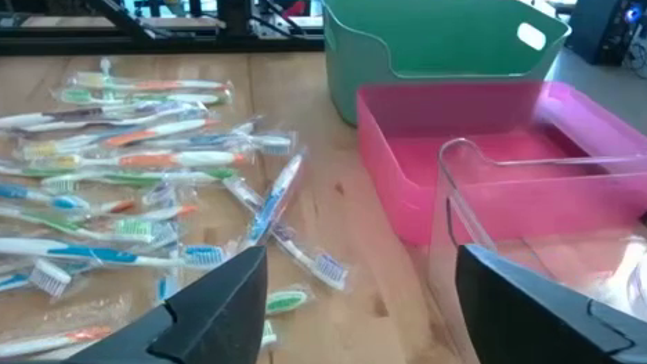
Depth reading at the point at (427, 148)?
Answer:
0.505 m
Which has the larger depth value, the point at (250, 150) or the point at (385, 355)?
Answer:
the point at (250, 150)
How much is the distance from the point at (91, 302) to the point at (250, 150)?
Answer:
0.224 m
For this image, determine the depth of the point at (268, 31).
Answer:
0.741 m
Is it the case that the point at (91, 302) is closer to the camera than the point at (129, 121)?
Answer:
yes
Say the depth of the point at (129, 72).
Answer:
0.631 m
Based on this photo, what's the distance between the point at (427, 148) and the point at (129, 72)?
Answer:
0.424 m
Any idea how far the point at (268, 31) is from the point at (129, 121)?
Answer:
0.323 m
